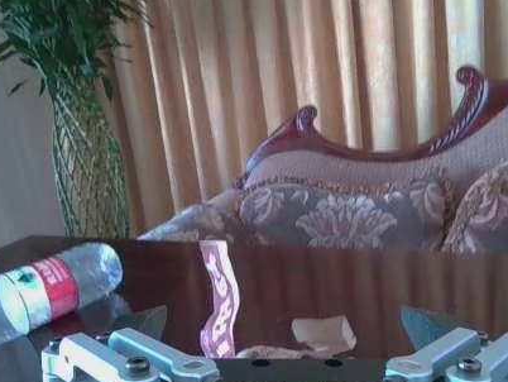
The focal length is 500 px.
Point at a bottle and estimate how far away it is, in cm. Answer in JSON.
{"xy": [15, 297], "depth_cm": 48.4}
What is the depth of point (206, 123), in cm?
266.5
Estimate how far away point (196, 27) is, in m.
2.54
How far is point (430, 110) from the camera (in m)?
2.16
